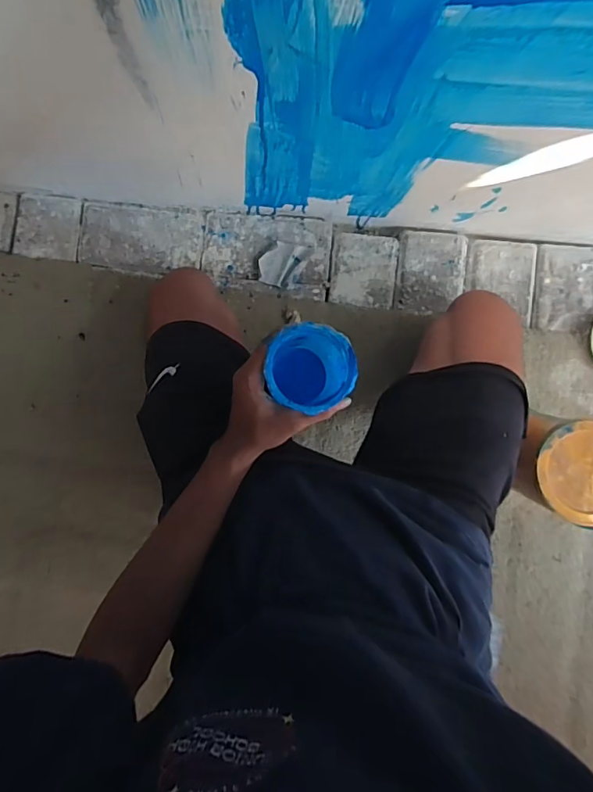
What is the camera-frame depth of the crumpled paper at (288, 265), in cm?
77.8
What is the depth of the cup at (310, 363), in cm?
53.2
